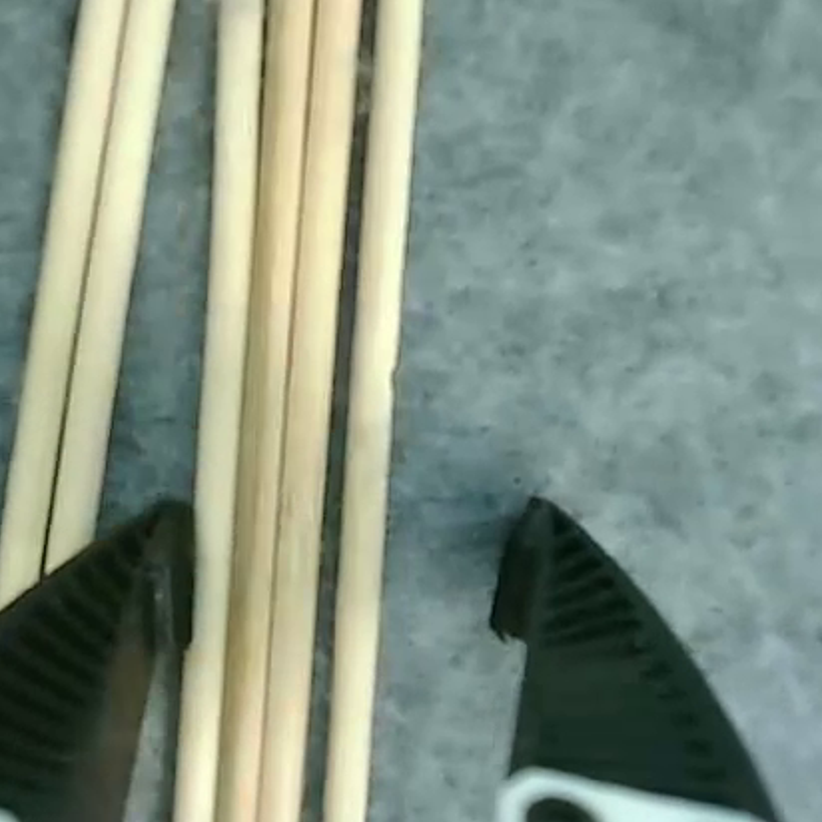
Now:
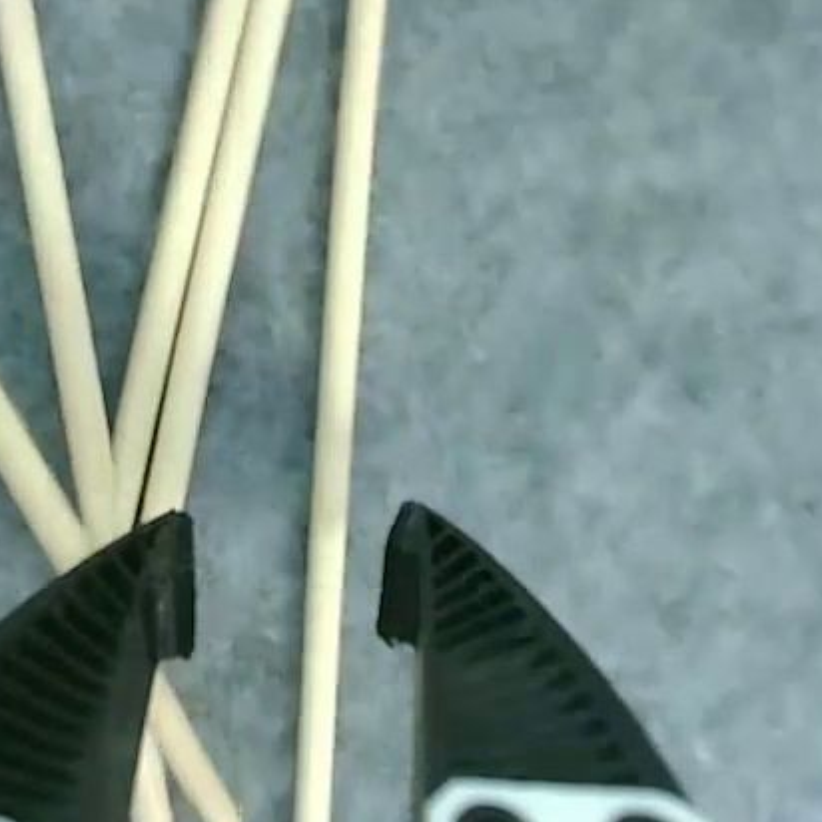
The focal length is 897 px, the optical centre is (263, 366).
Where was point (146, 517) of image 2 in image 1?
hidden
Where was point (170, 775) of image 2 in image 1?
out of view
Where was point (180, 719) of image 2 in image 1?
out of view
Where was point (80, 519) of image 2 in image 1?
out of view
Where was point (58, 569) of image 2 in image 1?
out of view
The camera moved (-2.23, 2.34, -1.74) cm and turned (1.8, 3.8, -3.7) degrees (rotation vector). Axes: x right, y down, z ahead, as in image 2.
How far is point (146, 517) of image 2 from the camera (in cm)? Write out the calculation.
Same point in image 1: hidden, so can't triangulate
Depth ~ 13.1 cm
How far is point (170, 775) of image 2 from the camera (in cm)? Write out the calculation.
Same point in image 1: out of view, so can't triangulate
Depth ~ 13.4 cm
